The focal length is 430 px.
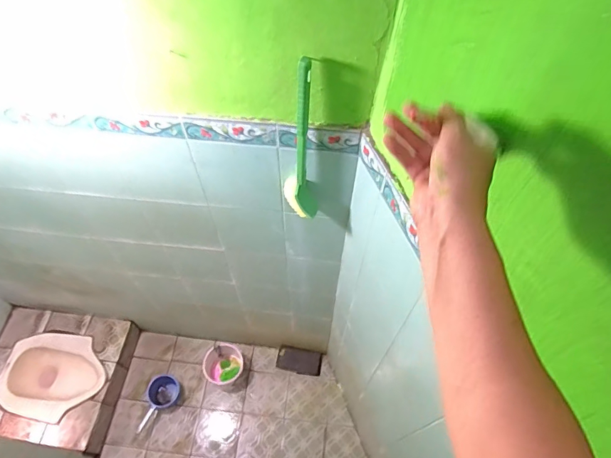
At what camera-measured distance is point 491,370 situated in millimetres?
322

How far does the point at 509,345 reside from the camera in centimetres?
32.7

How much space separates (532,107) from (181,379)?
2223 millimetres

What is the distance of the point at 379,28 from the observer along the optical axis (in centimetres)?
69.1

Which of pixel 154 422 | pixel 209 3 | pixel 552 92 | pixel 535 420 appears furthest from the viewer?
pixel 154 422

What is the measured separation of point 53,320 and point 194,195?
5.140 feet

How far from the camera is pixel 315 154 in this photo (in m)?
0.955

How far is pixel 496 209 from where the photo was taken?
1.792ft

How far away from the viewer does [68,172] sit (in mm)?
1202

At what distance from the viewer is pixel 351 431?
2.084 meters

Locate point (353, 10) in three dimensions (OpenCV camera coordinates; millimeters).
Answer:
(75, -342, 672)

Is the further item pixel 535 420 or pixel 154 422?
pixel 154 422

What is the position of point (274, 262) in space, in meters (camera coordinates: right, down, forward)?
(-0.105, 0.112, 1.454)

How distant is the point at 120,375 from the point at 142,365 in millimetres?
146

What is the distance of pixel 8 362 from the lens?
2157mm

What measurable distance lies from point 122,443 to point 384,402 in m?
1.401

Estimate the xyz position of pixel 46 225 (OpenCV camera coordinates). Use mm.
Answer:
(-932, -14, 1548)

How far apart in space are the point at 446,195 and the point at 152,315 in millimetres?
2005

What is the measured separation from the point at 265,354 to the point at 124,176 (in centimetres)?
141.1

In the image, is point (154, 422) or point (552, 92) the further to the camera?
point (154, 422)

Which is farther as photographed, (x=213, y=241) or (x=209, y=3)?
(x=213, y=241)

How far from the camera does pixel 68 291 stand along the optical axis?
2068mm

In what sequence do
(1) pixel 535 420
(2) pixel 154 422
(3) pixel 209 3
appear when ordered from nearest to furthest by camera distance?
(1) pixel 535 420
(3) pixel 209 3
(2) pixel 154 422
